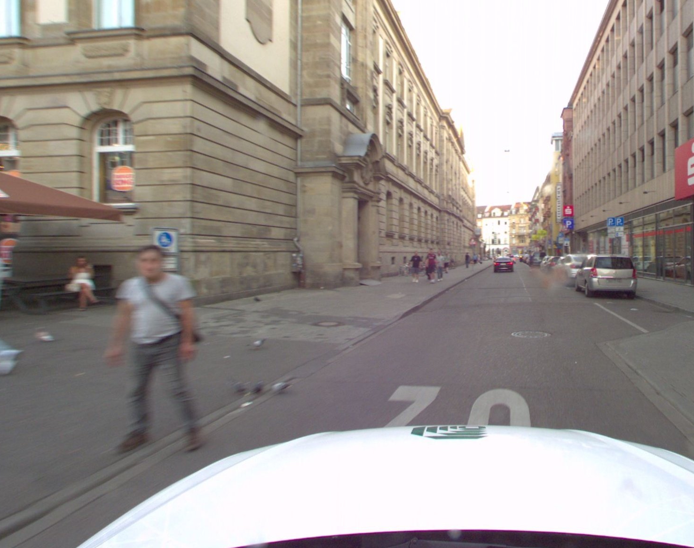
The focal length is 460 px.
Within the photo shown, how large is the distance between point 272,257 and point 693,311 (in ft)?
44.4

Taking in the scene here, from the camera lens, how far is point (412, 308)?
13.6m

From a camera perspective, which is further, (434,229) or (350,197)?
(434,229)

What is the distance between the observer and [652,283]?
19.0m

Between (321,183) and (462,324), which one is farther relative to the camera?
(321,183)

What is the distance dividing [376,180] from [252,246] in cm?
906

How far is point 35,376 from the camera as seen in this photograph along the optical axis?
6.71 m

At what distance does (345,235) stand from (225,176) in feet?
20.7

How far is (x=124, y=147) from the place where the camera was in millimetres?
15005

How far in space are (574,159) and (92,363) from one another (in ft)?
169

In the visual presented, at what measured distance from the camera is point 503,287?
67.5 feet

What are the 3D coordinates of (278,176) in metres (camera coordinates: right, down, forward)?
(-2.43, -3.71, 18.24)

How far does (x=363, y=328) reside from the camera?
10068 millimetres

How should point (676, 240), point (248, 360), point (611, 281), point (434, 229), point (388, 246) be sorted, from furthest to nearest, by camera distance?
point (434, 229) > point (388, 246) > point (676, 240) > point (611, 281) > point (248, 360)

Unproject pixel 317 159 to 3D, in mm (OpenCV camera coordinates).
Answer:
(-1061, -4688, 19341)

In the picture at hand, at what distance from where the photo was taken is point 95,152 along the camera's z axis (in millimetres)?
15309

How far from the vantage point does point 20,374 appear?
22.2ft

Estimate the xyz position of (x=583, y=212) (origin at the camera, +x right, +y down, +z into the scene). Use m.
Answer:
(24.13, -6.18, 42.60)

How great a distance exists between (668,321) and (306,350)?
796 cm

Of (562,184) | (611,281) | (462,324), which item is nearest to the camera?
(462,324)

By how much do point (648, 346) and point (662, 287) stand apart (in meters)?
13.1

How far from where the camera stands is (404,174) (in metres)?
33.6

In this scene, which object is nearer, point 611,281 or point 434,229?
point 611,281
